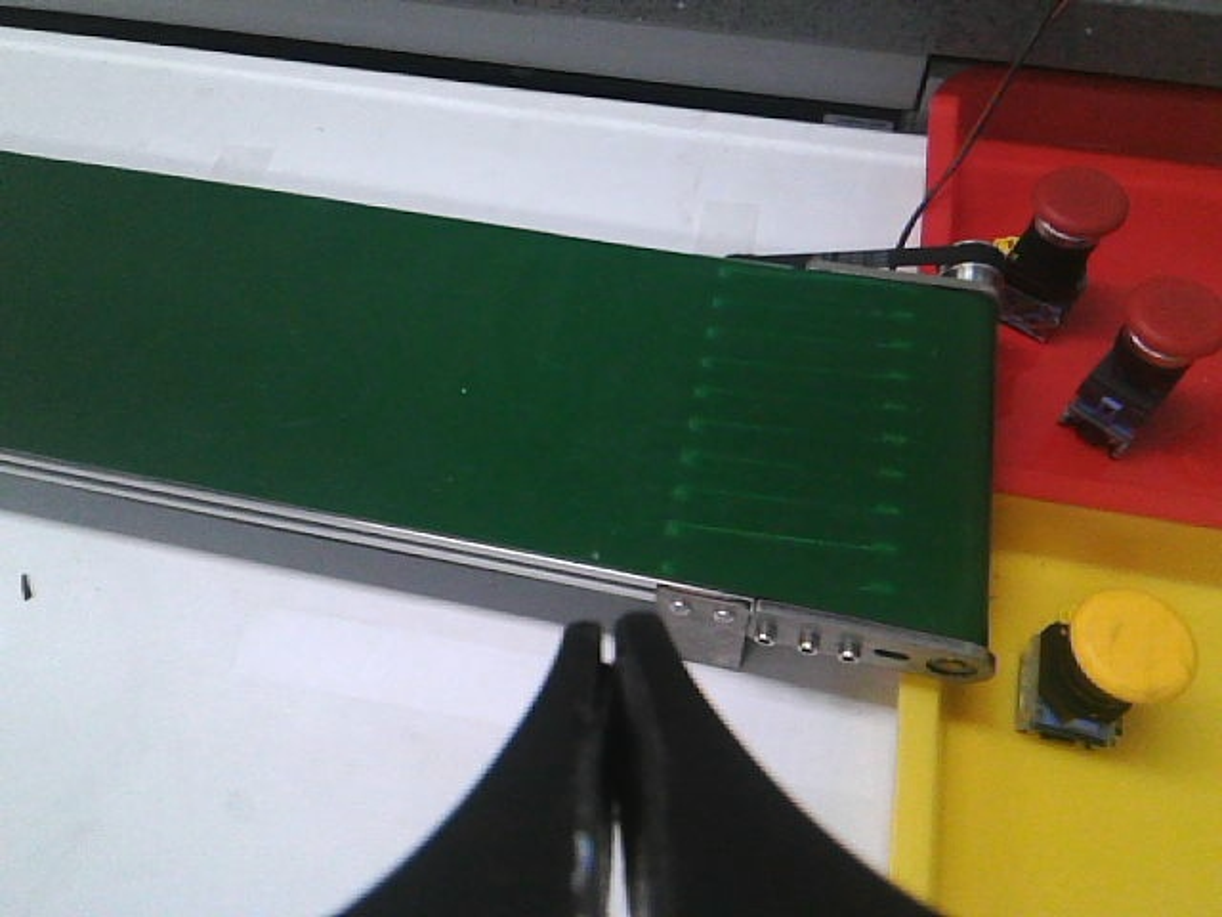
the red button at (1079, 201) est. width	3.7 cm
point-to-point distance the red tray at (1152, 134)–the yellow button at (1135, 648)	31.7 cm
distance from camera to the red button at (1079, 201)	39.6 cm
width of the yellow button at (1135, 648) in scene	3.7 cm
